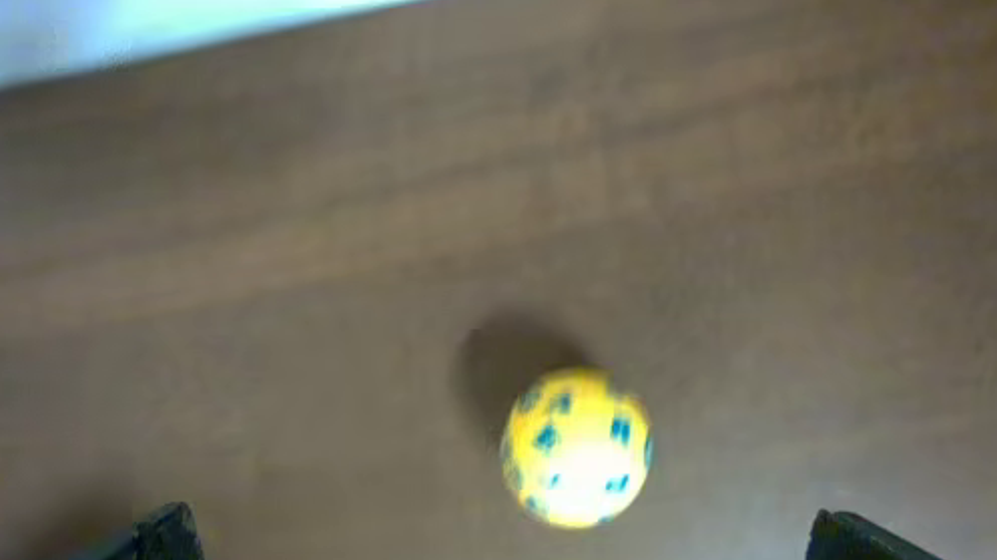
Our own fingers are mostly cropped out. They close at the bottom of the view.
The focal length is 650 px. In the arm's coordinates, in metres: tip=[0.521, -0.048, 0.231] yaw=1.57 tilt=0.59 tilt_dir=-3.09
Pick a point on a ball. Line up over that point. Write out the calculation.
Ball: at (578, 432)
Where the gripper would land: (530, 455)
Offset right in the image ≈ 0.020 m
Offset up in the image ≈ 0.010 m
Image right, in the arm's axes = (cos(yaw), sin(yaw)) = (cos(1.57), sin(1.57)) = (0.001, 1.000)
Image up, in the arm's axes = (-sin(yaw), cos(yaw)) = (-1.000, 0.001)
Move = offset right × image right + offset up × image up = 0.020 × (0.001, 1.000) + 0.010 × (-1.000, 0.001) = (-0.010, 0.020) m
Target = tip + move = (0.521, -0.048) + (-0.010, 0.020) = (0.511, -0.028) m
Distance to move = √((-0.010)² + 0.020²) = 0.022 m
Lined up already (within 0.02 m)? 0.022 ≥ 0.02, so no
